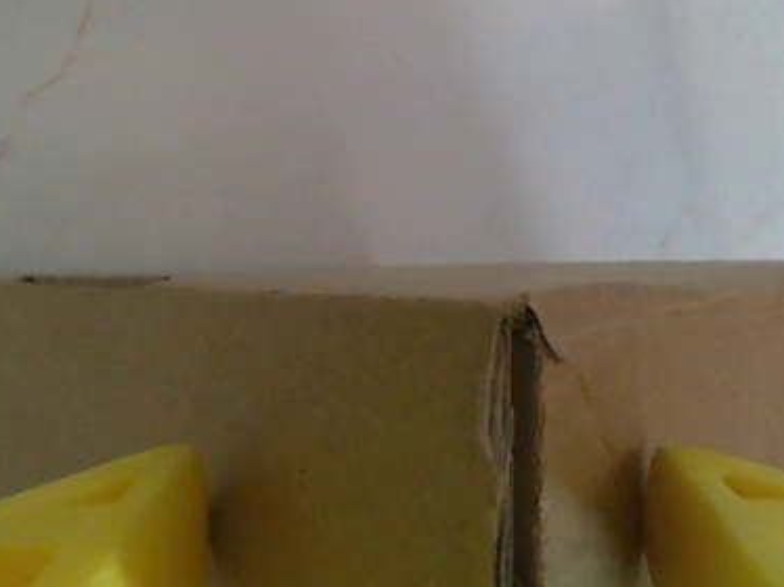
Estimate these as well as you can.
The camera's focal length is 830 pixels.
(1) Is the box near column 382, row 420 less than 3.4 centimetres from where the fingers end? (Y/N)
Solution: Y
